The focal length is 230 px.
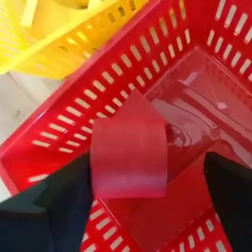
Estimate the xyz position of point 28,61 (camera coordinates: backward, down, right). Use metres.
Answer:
(-0.134, -0.039, -0.058)

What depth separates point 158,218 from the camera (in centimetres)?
14.8

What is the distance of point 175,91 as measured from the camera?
15.7 cm

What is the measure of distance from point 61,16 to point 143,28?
0.090 metres

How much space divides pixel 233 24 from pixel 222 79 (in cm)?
3.8

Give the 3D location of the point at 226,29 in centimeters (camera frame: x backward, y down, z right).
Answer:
(-12.9, -5.7, 5.9)

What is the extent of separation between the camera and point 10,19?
0.165 meters

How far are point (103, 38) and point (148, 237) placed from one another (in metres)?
0.137

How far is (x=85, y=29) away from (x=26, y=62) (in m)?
0.040

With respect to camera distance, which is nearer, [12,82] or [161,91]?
[161,91]

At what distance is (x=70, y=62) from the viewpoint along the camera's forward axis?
0.164 meters

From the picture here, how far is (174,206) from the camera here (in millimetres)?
146

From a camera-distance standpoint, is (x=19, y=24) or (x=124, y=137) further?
(x=19, y=24)

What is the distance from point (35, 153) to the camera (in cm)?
13.5

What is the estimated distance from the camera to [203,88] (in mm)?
154

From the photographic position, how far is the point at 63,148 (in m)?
0.150

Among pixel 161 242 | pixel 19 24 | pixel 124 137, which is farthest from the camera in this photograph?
pixel 19 24

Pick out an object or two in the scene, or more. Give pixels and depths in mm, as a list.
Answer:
- red block (127,157): 95 mm
